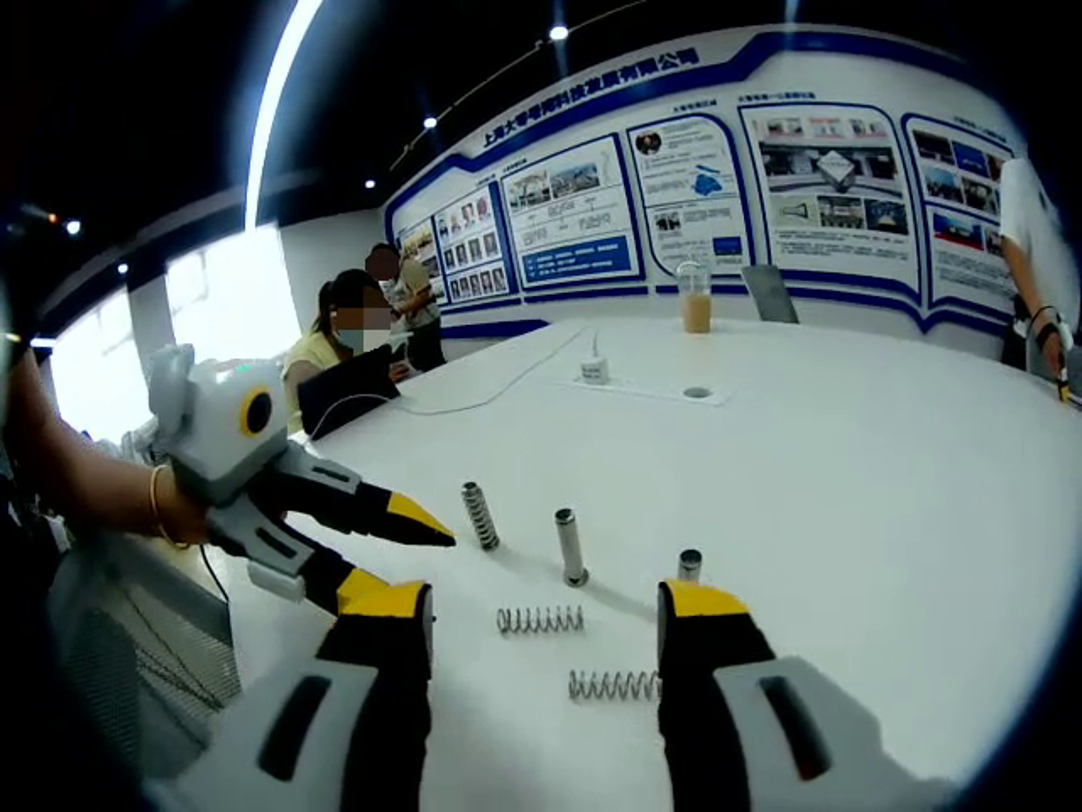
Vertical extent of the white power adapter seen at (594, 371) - 41mm
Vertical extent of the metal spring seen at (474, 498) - 54mm
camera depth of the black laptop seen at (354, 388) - 654mm
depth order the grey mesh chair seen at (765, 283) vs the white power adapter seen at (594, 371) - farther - The grey mesh chair
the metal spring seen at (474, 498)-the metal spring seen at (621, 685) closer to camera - The metal spring seen at (621, 685)
